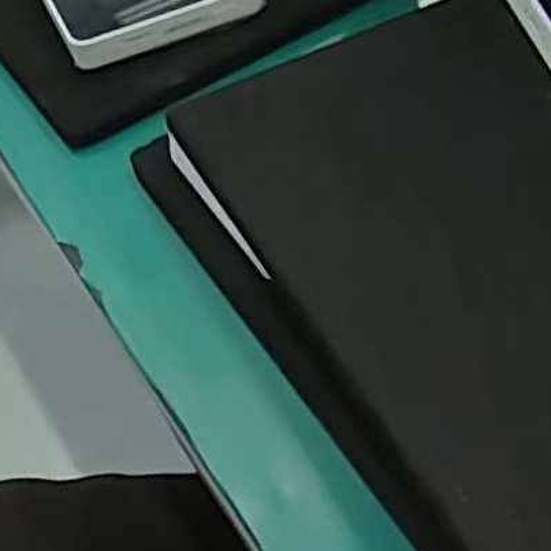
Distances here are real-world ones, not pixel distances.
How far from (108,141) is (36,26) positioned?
0.084 meters

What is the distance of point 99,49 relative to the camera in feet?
1.277

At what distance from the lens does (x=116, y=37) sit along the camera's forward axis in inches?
15.27

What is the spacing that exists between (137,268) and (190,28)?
125 millimetres

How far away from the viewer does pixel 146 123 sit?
1.270ft

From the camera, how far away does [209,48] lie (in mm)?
405

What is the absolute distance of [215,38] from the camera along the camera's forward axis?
1.332 ft

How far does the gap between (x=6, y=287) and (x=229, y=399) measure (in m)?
0.996

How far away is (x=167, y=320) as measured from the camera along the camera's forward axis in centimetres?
34.0

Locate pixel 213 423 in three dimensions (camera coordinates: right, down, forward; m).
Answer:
(-0.023, 0.054, 0.315)

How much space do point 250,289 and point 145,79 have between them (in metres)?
0.117

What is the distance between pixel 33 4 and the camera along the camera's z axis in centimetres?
42.6

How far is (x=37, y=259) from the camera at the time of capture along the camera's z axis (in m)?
1.255

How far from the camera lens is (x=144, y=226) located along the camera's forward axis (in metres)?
0.363

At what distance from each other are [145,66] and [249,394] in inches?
6.74

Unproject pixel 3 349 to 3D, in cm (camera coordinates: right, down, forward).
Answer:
(-38.7, 10.4, 121.9)

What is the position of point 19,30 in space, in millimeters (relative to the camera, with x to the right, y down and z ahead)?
(-127, -122, 421)

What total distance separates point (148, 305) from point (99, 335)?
92.1 cm
